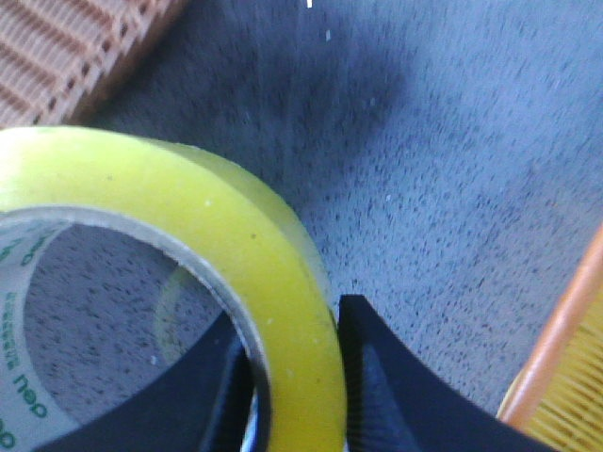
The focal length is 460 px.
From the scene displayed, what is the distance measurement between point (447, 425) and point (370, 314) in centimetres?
3.9

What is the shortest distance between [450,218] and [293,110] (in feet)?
0.369

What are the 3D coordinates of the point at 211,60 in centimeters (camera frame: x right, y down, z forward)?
(-5.3, -9.4, 28.4)

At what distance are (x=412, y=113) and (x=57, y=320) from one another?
0.760 ft

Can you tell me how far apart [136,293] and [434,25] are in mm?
240

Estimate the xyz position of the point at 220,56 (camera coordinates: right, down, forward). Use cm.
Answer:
(-4.8, -9.7, 28.4)

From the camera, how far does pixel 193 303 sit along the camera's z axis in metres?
0.254

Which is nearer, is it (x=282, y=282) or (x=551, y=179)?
(x=282, y=282)

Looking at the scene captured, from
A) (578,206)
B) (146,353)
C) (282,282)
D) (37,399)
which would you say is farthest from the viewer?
(578,206)

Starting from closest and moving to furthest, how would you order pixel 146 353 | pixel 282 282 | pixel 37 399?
pixel 282 282 < pixel 37 399 < pixel 146 353

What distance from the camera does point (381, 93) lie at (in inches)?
11.11

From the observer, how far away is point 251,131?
27.7 cm

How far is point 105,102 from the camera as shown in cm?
27.0

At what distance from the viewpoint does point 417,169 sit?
0.894 feet

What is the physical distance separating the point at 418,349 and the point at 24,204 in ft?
0.720

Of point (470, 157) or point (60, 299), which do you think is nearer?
point (60, 299)

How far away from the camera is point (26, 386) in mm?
128

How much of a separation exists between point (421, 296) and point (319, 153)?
0.100m

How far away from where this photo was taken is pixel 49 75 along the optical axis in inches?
10.30

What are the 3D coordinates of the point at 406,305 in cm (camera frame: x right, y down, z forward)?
(6.0, 5.0, 25.9)

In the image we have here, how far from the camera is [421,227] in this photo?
267 mm

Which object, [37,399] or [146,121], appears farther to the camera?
[146,121]

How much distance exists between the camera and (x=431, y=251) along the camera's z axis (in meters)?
0.265
